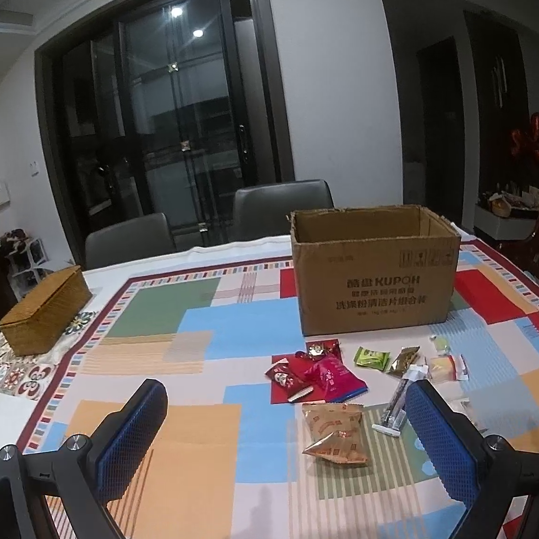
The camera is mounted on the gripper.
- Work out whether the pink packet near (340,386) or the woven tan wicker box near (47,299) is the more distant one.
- the woven tan wicker box
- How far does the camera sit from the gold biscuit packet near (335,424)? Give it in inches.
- 10.3 inches
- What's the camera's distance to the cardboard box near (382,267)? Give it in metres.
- 0.361 metres
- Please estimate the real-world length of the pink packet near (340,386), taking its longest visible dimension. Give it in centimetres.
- 6.0 centimetres
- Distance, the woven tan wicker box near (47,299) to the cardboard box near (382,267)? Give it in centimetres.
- 67.9 centimetres
